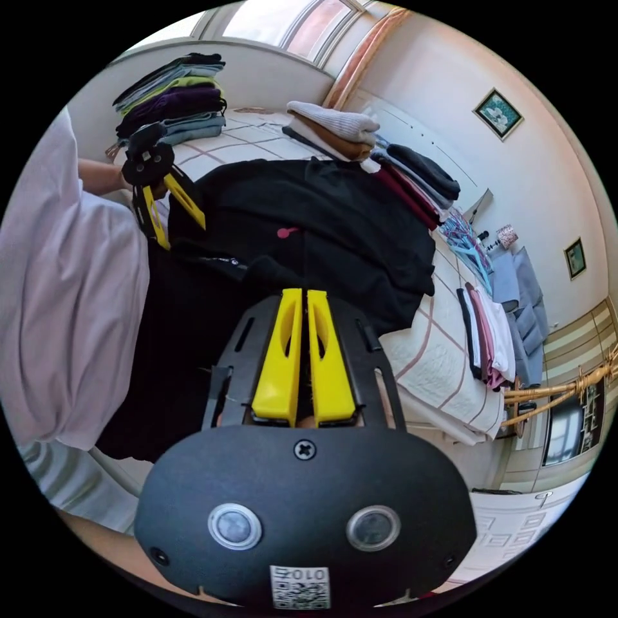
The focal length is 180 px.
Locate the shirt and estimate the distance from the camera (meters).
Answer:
[347, 219], 0.362 meters

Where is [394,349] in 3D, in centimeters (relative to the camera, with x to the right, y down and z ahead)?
(18.1, 6.8, 34.5)

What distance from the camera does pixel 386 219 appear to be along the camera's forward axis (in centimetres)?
46.5

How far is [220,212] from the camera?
28.5 cm

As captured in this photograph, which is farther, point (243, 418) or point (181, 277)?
point (181, 277)

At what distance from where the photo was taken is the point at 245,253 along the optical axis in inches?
11.28

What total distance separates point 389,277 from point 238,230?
0.316 meters

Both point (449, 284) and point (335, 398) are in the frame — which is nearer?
point (335, 398)

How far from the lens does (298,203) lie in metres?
0.340

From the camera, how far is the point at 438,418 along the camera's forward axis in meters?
0.408

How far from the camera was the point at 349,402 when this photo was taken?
65 millimetres

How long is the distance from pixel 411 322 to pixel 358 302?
0.133 m

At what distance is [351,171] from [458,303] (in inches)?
23.06

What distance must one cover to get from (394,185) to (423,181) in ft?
0.385

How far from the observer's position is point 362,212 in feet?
1.350

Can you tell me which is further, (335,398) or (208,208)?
(208,208)

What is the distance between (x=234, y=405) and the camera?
2.43 inches

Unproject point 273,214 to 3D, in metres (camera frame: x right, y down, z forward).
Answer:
(-0.066, -0.198, 0.313)
